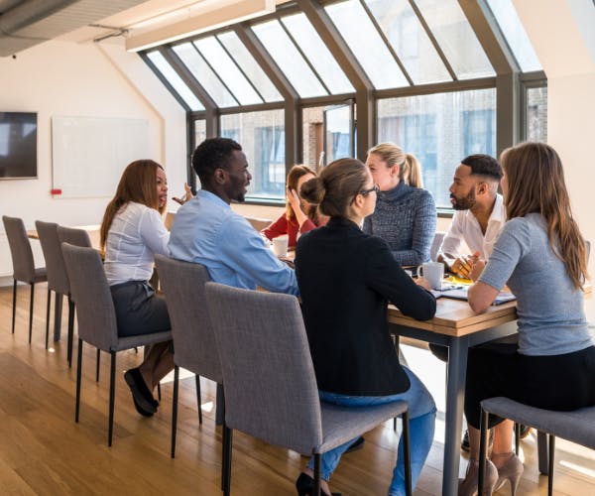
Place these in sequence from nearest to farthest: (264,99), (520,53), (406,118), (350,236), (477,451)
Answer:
(350,236)
(477,451)
(520,53)
(406,118)
(264,99)

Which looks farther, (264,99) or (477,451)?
(264,99)

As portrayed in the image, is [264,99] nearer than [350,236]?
No

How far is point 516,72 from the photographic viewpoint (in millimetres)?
5652

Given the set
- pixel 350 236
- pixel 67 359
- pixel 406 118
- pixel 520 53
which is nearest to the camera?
pixel 350 236

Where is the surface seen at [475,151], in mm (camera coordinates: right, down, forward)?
(1616, -878, 6223)

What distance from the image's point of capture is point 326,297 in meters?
2.19

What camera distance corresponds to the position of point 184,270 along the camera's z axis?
2.56 metres

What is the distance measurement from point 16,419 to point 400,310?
7.32ft

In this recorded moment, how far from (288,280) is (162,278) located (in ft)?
1.68

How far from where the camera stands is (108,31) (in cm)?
785

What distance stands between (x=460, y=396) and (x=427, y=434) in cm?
21

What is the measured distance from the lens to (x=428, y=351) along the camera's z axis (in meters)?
4.74

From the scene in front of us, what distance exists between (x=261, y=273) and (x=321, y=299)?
0.47 meters

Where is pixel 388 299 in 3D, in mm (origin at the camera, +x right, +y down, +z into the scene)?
(288, 162, 2176)

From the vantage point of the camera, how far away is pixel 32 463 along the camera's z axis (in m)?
2.94

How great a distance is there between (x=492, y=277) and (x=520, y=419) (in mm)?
459

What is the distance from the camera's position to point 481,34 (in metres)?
5.55

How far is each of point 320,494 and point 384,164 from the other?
190 cm

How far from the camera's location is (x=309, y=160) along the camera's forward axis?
797 centimetres

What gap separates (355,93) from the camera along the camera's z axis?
23.3 ft

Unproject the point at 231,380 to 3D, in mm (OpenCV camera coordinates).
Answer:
(-205, 411, 2127)

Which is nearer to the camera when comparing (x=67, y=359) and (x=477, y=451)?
(x=477, y=451)
